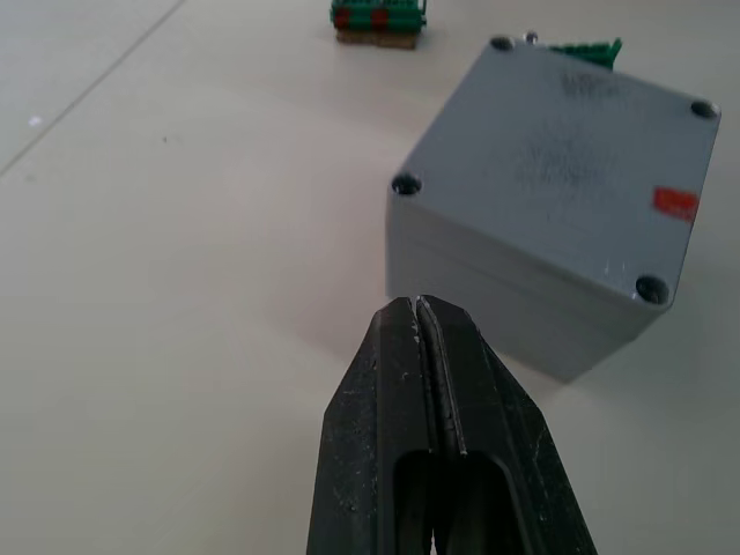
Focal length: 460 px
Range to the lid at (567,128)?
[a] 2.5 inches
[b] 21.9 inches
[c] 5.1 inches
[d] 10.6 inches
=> c
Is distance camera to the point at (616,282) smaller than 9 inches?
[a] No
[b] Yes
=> b
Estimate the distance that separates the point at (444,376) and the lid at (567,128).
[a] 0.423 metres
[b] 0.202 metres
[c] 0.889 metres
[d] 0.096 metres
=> d
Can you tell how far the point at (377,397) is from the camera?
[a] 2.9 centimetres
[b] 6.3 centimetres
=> b
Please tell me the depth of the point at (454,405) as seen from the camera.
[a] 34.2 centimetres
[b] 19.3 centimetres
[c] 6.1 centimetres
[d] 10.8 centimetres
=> c
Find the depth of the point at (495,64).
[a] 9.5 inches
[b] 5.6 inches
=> b
